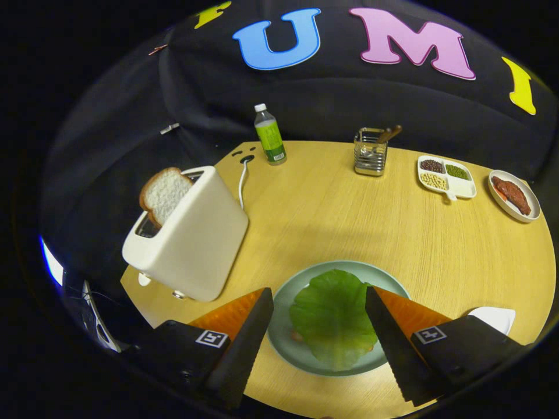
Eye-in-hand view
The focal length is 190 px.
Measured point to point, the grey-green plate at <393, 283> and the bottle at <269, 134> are 49.1 cm apart.
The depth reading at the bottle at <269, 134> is 49.3 cm.
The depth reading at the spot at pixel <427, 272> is 21.5 cm.
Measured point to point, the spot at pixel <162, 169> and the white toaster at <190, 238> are 78.6 cm apart.
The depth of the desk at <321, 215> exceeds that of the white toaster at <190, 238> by 12.8 cm.
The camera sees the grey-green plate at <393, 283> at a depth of 20.5 cm.
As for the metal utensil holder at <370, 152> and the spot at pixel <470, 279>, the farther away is the metal utensil holder at <370, 152>.
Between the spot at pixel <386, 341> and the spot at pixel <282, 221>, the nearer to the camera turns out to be the spot at pixel <386, 341>.
